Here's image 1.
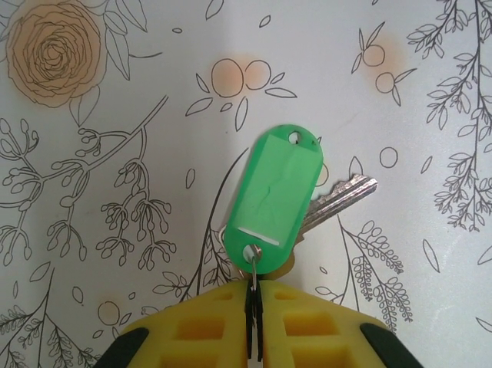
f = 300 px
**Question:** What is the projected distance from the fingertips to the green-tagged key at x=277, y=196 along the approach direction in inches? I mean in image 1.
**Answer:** 0.5 inches.

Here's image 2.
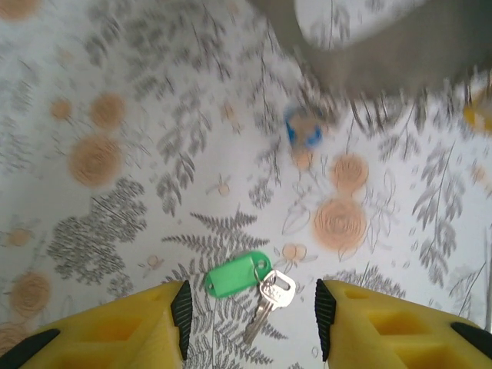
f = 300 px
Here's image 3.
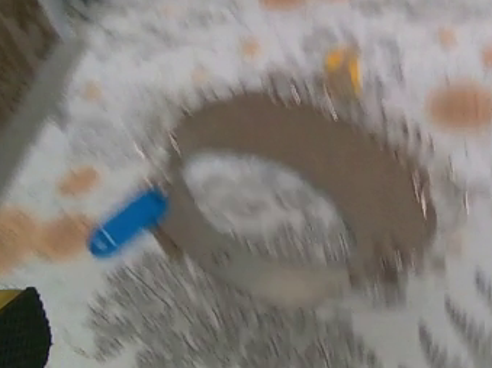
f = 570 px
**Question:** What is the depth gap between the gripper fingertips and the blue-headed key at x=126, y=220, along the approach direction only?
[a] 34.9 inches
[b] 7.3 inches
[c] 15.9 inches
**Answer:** b

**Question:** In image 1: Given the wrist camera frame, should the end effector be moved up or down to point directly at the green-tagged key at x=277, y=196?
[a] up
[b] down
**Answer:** a

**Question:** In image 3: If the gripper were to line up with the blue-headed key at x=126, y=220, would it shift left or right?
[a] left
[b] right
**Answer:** a

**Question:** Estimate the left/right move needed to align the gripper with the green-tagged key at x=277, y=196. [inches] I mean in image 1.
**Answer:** Right: 0.3 inches.

